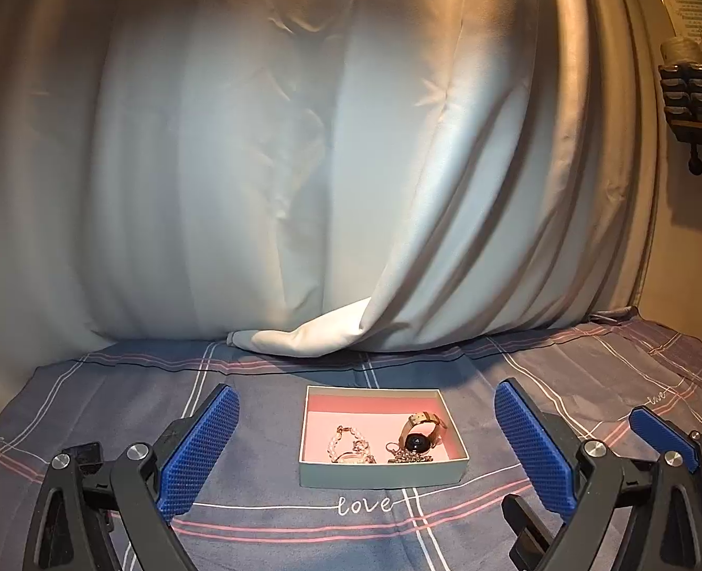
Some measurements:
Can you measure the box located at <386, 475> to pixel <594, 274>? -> That's roughly 78.7 centimeters.
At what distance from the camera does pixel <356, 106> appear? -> 39.9 centimeters from the camera.
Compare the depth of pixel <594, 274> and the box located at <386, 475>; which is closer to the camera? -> The box located at <386, 475>, I think.
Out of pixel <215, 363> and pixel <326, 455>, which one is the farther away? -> Probably pixel <215, 363>.
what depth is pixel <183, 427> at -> 8.4 centimeters, roughly.
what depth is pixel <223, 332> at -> Somewhere near 61.9 centimeters.
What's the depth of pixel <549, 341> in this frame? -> It's roughly 65.9 centimeters from the lens.
